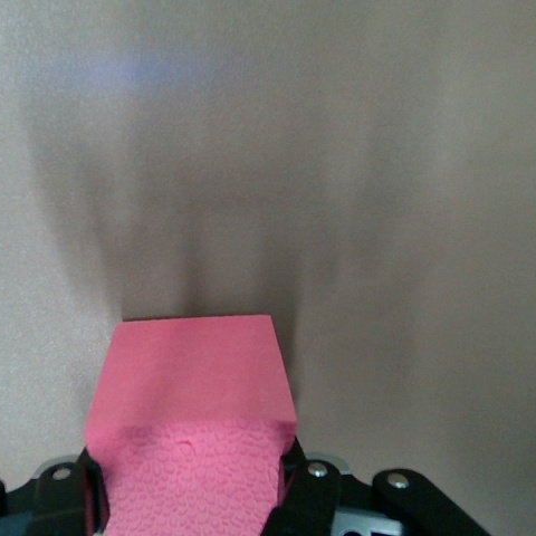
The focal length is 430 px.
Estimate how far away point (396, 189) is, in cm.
17.5
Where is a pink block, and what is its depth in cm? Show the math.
Pixel: (190, 429)
Opposite edges: (85, 426), (295, 426)
Apparent size = 295 - 85 = 210 px
Physical size: about 5.8 cm
Distance from the camera = focal length * physical size / apparent size = 430 * 5.8 / 210 = 11.9 cm
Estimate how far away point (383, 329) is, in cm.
19.7
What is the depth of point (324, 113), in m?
0.159
